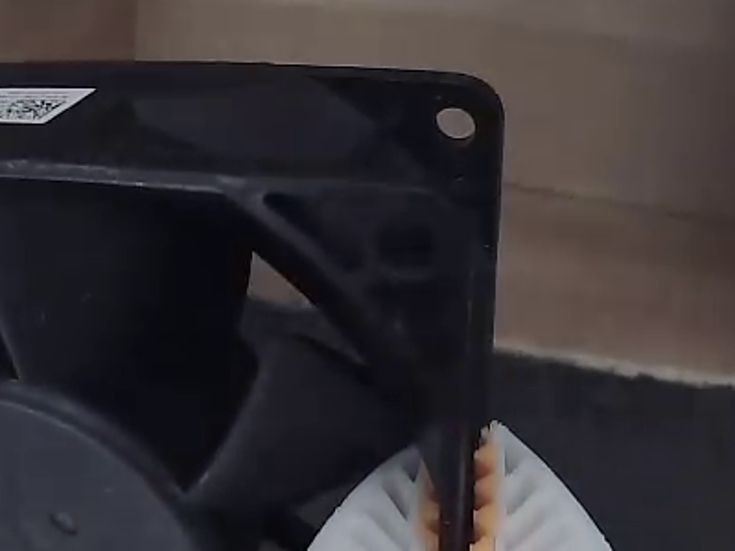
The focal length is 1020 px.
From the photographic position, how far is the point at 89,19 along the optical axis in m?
0.237

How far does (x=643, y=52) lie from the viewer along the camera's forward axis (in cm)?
22.1

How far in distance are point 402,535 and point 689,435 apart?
0.492 ft

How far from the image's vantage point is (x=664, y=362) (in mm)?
154

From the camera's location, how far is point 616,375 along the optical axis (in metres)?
0.251

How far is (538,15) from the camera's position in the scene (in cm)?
22.7

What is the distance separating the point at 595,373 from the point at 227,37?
0.419 ft

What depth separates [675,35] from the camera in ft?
0.712

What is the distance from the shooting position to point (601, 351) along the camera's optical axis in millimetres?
157

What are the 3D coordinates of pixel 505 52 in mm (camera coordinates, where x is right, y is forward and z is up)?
(32, 232, 52)

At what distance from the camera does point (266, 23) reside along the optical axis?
0.816 ft

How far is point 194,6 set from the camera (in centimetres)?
25.3

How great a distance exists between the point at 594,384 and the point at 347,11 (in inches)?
4.42

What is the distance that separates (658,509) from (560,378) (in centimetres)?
4.6

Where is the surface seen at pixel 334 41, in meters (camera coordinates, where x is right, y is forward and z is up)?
(-0.009, 0.244, 0.058)

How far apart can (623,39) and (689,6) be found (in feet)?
0.058

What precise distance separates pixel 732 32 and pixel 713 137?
0.025 meters

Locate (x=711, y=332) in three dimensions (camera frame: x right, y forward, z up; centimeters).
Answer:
(5.9, 16.7, -1.0)
